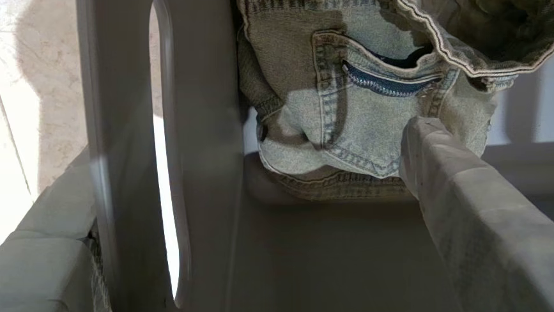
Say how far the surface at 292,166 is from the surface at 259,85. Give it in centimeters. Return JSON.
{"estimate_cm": 6.0}
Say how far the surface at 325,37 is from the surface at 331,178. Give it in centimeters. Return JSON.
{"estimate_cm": 10.8}
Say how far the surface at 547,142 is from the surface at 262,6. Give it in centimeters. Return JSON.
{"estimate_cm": 27.6}
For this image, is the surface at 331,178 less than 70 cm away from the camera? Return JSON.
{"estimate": true}
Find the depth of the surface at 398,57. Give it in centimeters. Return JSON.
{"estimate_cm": 25.8}
